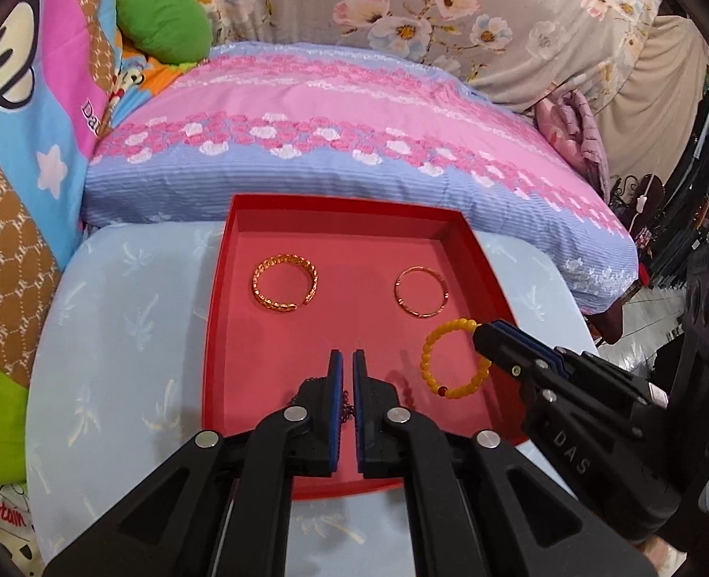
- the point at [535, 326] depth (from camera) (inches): 11.5
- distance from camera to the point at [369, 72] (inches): 25.9
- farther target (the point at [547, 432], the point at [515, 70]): point at [515, 70]
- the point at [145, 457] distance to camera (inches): 5.5
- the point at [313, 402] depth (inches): 3.2
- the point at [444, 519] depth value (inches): 1.5
